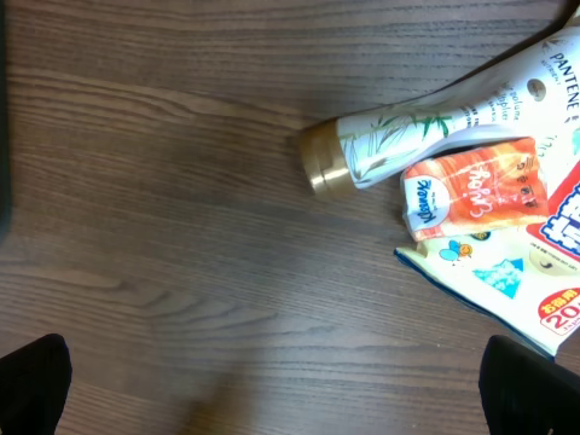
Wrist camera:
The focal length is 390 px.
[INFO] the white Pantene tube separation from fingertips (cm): 21.5
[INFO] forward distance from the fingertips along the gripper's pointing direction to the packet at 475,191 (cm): 14.6
